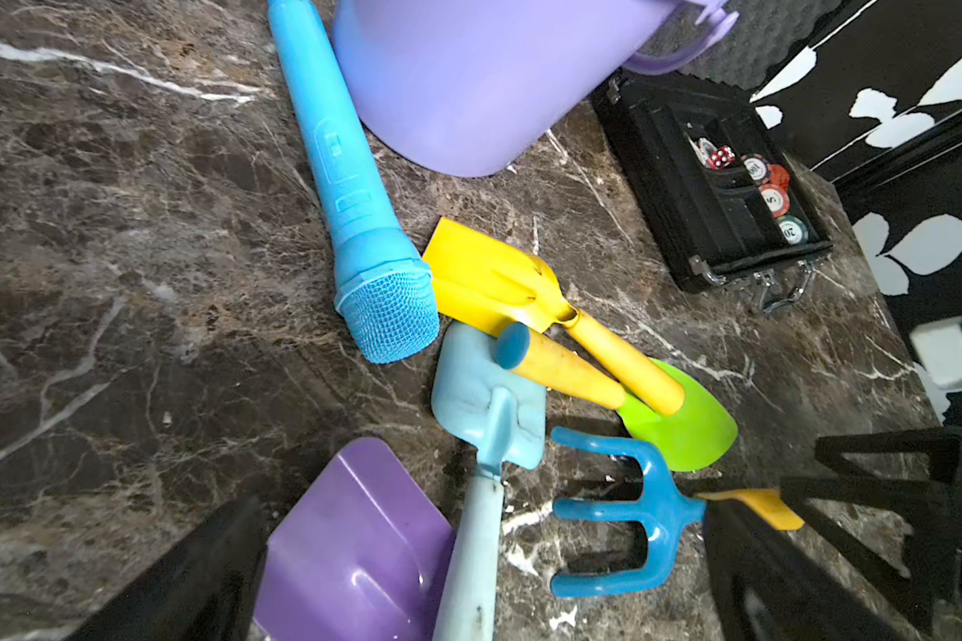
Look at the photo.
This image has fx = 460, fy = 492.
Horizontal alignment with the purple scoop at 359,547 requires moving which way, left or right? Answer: left
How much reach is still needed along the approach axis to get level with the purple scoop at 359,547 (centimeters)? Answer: 5.7
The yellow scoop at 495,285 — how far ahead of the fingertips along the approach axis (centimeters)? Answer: 17.3
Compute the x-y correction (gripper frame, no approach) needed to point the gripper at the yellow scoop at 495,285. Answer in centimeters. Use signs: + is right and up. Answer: (0.8, -4.6)
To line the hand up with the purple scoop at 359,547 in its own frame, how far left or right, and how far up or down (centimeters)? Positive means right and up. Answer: (-5.1, -9.8)
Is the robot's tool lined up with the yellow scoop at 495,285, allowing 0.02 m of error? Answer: nope
